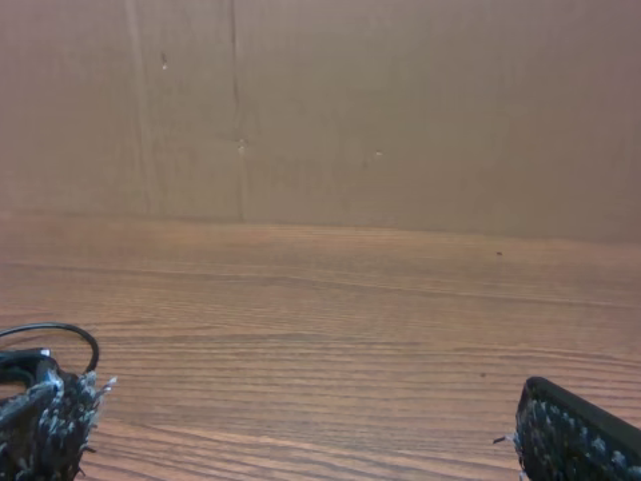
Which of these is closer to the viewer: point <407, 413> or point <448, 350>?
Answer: point <407, 413>
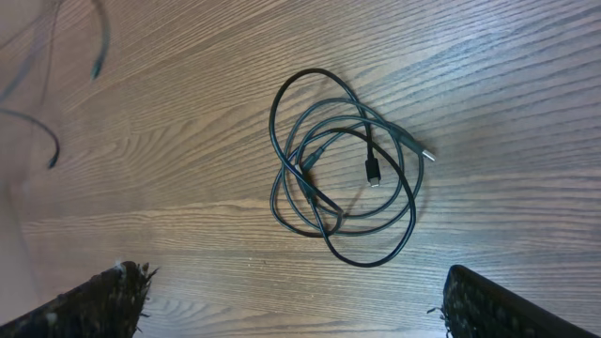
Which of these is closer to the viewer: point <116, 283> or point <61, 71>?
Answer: point <116, 283>
